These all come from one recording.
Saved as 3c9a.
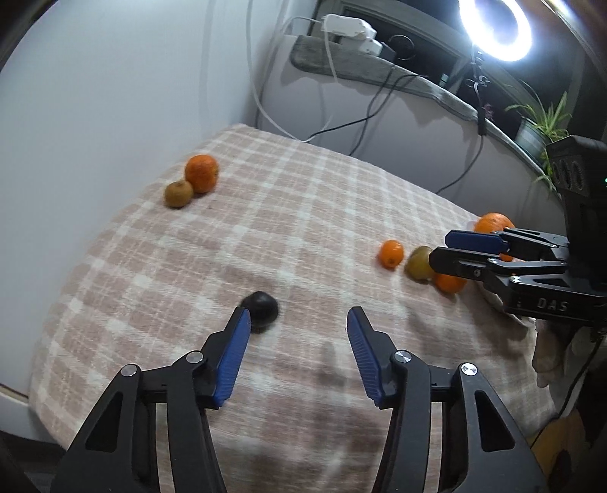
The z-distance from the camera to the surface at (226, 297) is fifteen centimetres.
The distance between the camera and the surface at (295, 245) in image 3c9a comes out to twenty centimetres.
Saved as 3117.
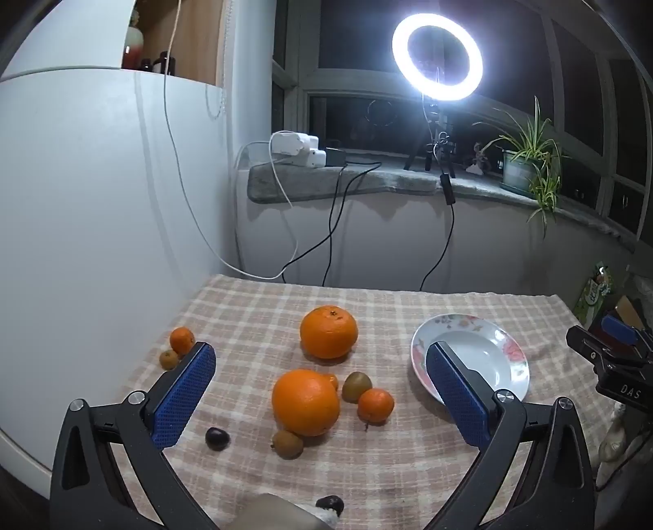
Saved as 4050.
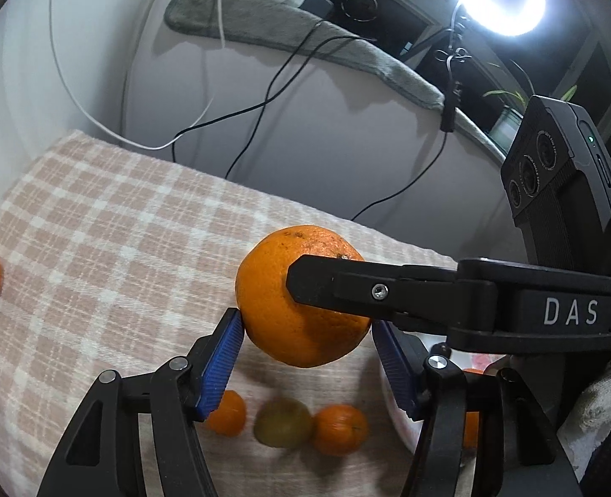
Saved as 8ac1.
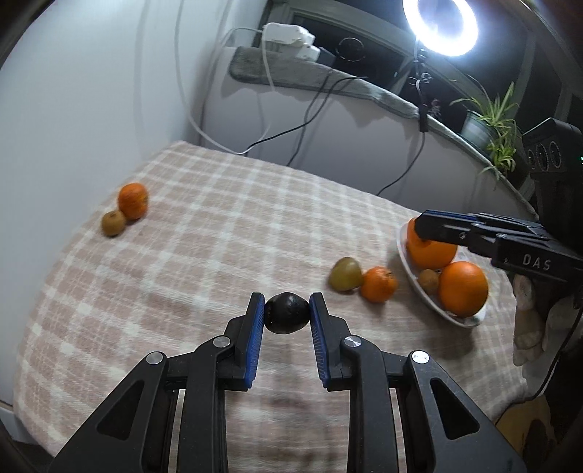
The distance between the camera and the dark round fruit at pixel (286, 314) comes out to eleven centimetres.
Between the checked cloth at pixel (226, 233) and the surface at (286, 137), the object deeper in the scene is the surface at (286, 137).
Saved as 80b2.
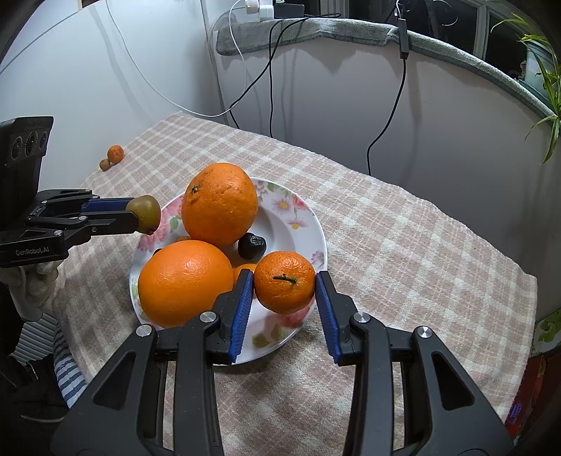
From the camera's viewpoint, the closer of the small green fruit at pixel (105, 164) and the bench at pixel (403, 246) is the bench.
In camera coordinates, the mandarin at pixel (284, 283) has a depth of eleven centimetres.
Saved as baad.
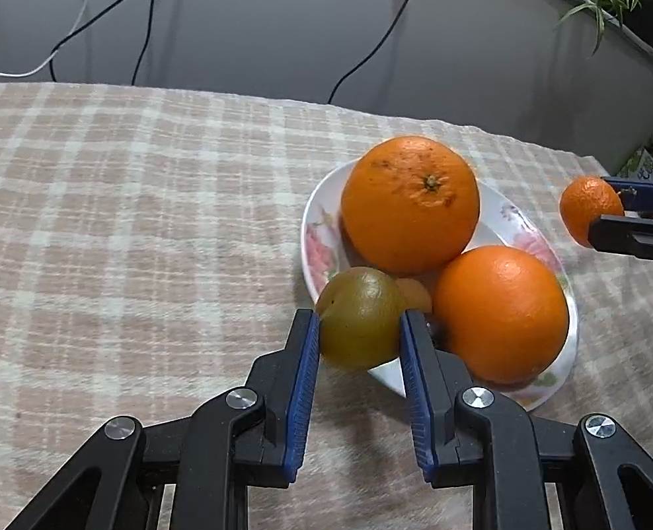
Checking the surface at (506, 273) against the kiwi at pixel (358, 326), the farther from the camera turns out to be the surface at (506, 273).
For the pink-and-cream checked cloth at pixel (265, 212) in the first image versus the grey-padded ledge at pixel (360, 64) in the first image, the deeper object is the grey-padded ledge.
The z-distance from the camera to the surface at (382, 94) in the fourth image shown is thirty-eight centimetres.
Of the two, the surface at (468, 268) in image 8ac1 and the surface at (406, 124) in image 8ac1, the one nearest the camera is the surface at (468, 268) in image 8ac1.
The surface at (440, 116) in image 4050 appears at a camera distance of thirty-five centimetres.
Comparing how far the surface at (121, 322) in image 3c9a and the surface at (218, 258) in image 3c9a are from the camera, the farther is the surface at (218, 258) in image 3c9a.
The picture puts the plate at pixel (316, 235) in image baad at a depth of twenty-one centimetres.
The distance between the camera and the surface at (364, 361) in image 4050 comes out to twenty centimetres.
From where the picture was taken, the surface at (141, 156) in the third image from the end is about twenty-seven centimetres away.
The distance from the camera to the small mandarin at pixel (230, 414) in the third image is twelve centimetres.
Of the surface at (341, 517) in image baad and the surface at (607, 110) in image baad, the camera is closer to the surface at (341, 517) in image baad.
